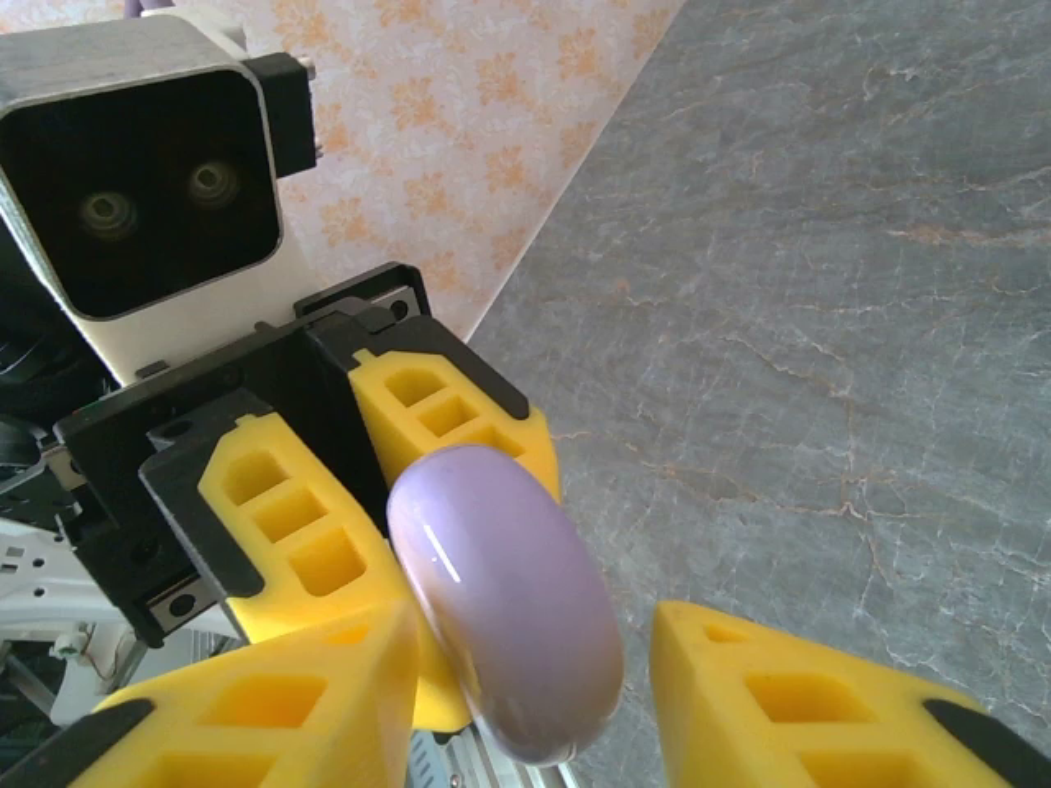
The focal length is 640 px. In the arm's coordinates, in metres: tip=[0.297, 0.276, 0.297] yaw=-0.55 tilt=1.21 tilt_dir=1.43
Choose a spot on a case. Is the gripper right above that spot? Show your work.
Case: at (501, 609)
Spot straight below the gripper: (534, 630)
Gap right in the image ≈ 0.009 m (as if seen from straight overhead; perspective puts the point's pixel left of the landing spot)
Gap up in the image ≈ -0.001 m
Image right, in the arm's axes = (cos(yaw), sin(yaw)) = (cos(-0.55), sin(-0.55)) = (0.853, -0.523)
Image up, in the arm's axes = (-sin(yaw), cos(yaw)) = (0.523, 0.853)
Move = gap right * image right + gap up * image up = 0.009 * (0.853, -0.523) + (-0.001) * (0.523, 0.853) = (0.007, -0.006) m
Target = tip + move = (0.297, 0.276) + (0.007, -0.006) = (0.304, 0.270) m
Length of the move = sqrt(0.007^2 + (-0.006)^2) = 0.009 m
Lined up (within 0.02 m)? 0.009 < 0.02, so yes
